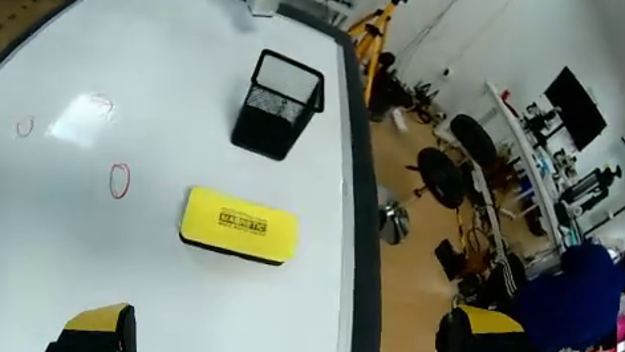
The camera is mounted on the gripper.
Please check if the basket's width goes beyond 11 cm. No.
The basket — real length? 11.9 cm.
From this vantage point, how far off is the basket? 27.2 cm.
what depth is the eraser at 25.2 cm.
